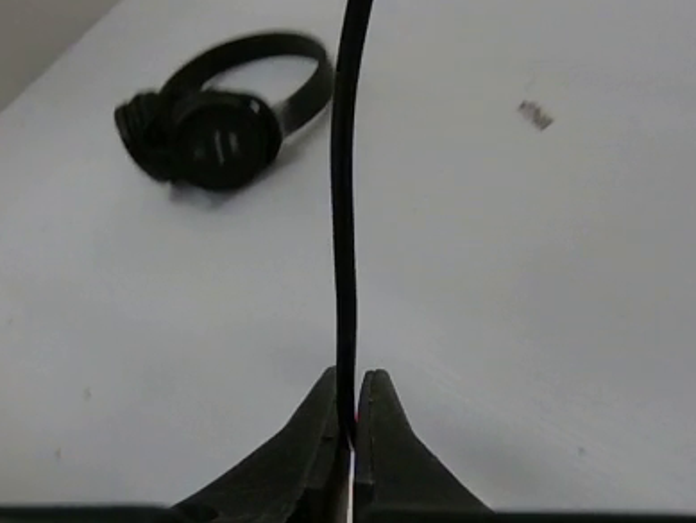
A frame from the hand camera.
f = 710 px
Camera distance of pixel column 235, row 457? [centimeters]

About 37.2 centimeters from the camera.

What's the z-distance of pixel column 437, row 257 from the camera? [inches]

Close to 15.8 inches.

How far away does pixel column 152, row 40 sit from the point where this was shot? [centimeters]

About 68.1 centimeters.

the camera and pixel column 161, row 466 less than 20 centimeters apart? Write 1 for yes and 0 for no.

0

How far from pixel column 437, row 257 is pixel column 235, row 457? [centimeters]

~15.7 centimeters

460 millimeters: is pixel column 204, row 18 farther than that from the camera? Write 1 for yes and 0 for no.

1

